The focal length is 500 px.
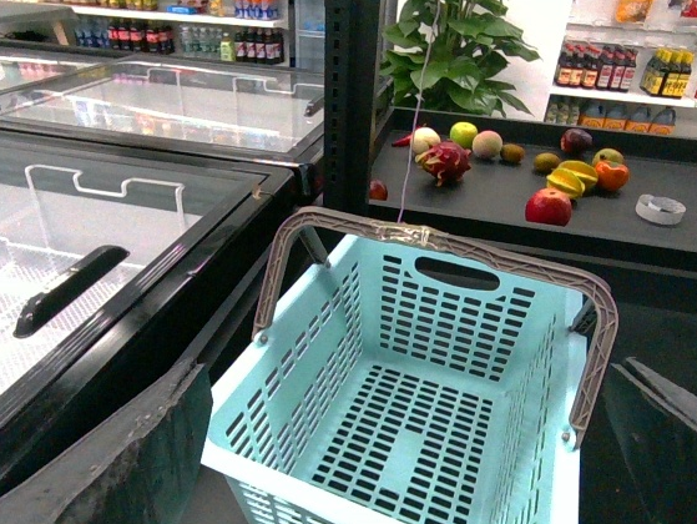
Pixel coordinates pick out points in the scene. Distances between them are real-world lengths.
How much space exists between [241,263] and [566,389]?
472 millimetres

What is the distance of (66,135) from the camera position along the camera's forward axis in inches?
39.24

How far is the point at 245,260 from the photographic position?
2.391 feet

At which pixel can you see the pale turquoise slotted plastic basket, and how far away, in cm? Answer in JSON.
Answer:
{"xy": [456, 328], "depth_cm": 65.8}

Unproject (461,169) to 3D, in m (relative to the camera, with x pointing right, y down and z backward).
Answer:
(0.288, -0.235, -1.267)

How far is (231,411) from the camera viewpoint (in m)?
0.41

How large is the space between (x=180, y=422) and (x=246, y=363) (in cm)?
36.5

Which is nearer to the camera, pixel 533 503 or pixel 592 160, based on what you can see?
pixel 533 503

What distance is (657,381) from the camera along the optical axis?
86 millimetres

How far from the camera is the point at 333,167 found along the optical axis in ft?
3.01

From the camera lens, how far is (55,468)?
6.6cm

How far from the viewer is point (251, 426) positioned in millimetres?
447

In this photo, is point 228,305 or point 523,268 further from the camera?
point 228,305

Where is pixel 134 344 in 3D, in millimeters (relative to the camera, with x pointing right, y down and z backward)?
(-216, 84, -501)

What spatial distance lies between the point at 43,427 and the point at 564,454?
415mm

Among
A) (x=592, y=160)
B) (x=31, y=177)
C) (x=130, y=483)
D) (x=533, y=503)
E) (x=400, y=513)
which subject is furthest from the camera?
(x=592, y=160)

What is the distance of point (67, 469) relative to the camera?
0.220 ft

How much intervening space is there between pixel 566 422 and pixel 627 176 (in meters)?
1.12
